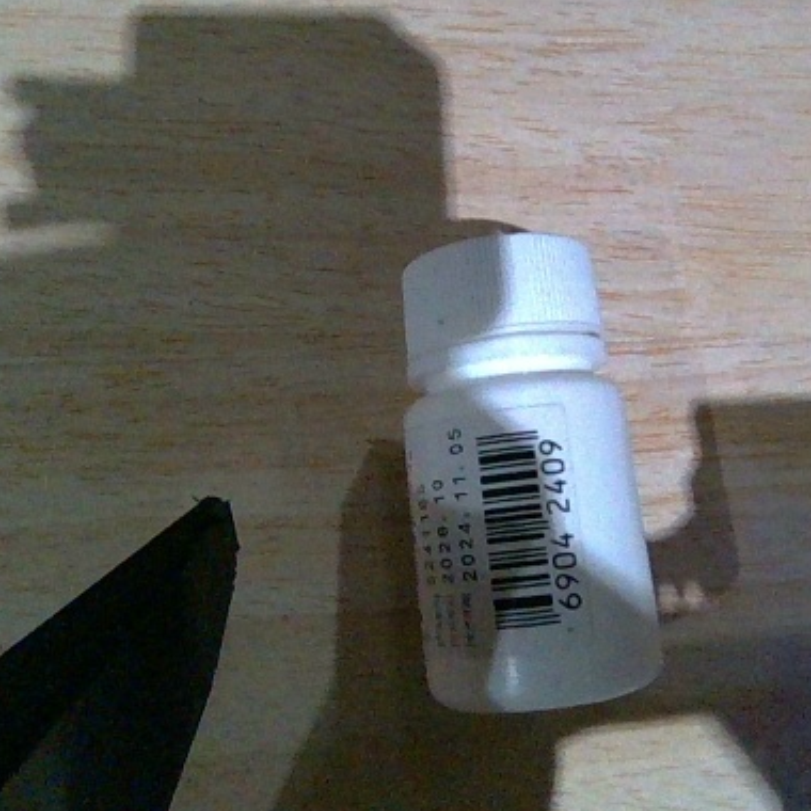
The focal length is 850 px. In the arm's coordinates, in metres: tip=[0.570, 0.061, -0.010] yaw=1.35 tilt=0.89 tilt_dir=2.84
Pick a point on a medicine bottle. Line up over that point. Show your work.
Medicine bottle: at (523, 479)
Spot straight below the gripper: (572, 531)
Offset right in the image ≈ -0.006 m
Offset up in the image ≈ 0.005 m
Image right, in the arm's axes = (cos(yaw), sin(yaw)) = (cos(1.35), sin(1.35)) = (0.219, 0.976)
Image up, in the arm's axes = (-sin(yaw), cos(yaw)) = (-0.976, 0.219)
Move = offset right · image right + offset up · image up = -0.006 · (0.219, 0.976) + 0.005 · (-0.976, 0.219) = (-0.006, -0.005) m
Goal = tip + move = (0.570, 0.061) + (-0.006, -0.005) = (0.564, 0.056) m
Distance to move = √((-0.006)² + (-0.005)²) = 0.008 m
Lined up to begin with (within 0.02 m)? 0.008 < 0.02, so yes
